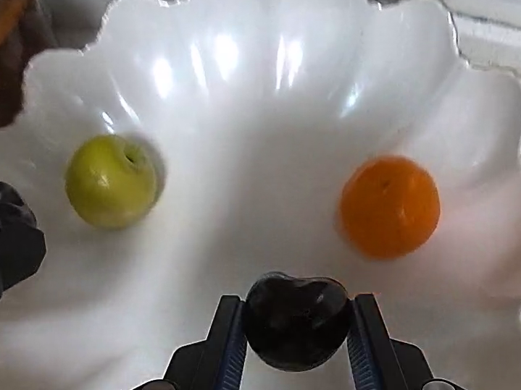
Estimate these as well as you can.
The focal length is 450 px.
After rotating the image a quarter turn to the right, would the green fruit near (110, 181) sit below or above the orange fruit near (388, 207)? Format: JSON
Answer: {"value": "above"}
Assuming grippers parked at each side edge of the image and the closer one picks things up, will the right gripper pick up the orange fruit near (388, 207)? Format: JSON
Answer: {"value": "yes"}
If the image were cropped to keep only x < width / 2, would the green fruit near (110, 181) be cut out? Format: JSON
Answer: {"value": "no"}
